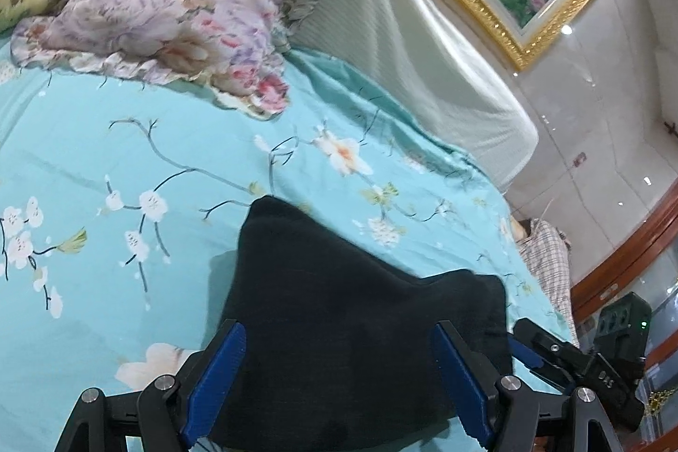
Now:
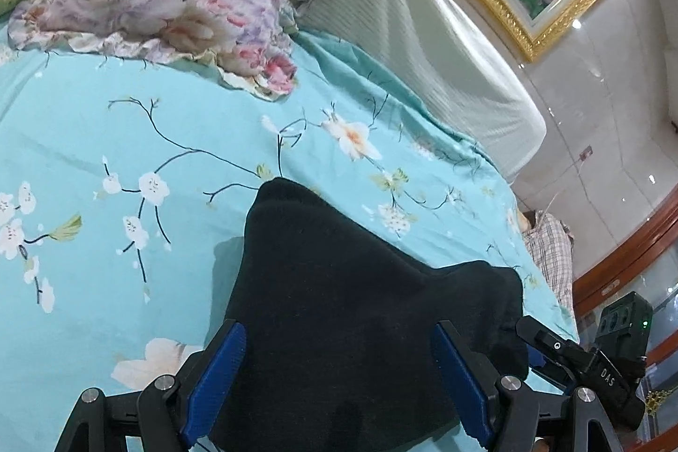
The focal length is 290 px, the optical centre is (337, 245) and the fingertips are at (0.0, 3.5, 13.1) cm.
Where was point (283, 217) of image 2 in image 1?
[274, 232]
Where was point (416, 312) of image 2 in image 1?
[399, 318]
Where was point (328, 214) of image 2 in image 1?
[315, 230]
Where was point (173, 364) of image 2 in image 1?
[171, 366]
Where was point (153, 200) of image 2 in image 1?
[152, 216]
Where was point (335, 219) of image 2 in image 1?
[321, 234]
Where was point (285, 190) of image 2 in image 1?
[274, 207]
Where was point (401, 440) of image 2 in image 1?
[395, 440]
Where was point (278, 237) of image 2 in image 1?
[267, 251]
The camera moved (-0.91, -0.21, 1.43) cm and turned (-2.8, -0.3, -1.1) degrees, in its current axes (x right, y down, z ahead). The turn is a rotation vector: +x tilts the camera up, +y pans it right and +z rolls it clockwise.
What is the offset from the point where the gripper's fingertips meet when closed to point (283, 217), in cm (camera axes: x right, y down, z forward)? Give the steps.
Match in image 1: (274, 232)
Lens distortion: small
Without the rotation = (274, 232) rotated by (2.8, 0.3, 1.1) degrees = (276, 217)
Shift in x = 276 − 283 = -7 px, too small to triangulate
Depth by eye ≈ 17.1 cm
Right of the camera = (x − centre x) × depth ÷ focal length = (283 − 337) × 17.1 ÷ 290 = -3.2 cm
Down from the camera = (y − centre y) × depth ÷ focal length = (217 − 245) × 17.1 ÷ 290 = -1.7 cm
From the fingertips = (right, down, depth) − fingertips = (-3.2, -1.7, 17.1) − (0.0, 3.5, 13.1) = (-3.2, -5.2, 4.0) cm
Between the fingers? no
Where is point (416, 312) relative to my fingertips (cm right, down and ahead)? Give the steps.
Match in image 1: (399, 318)
Lens distortion: too large to triangulate
Depth by eye ≈ 19.1 cm
Right of the camera ≈ 5.5 cm
Down from the camera ≈ 4.6 cm
From the fingertips = (right, down, depth) − fingertips = (5.5, 4.6, 19.1) − (0.0, 3.5, 13.1) = (5.5, 1.1, 6.0) cm
Between the fingers? no
